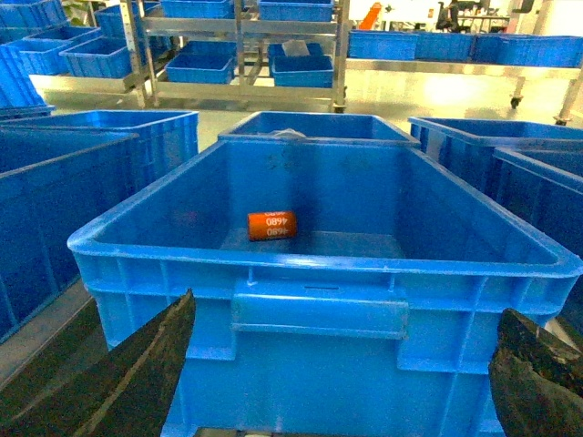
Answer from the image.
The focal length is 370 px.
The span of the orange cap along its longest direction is 8 centimeters.
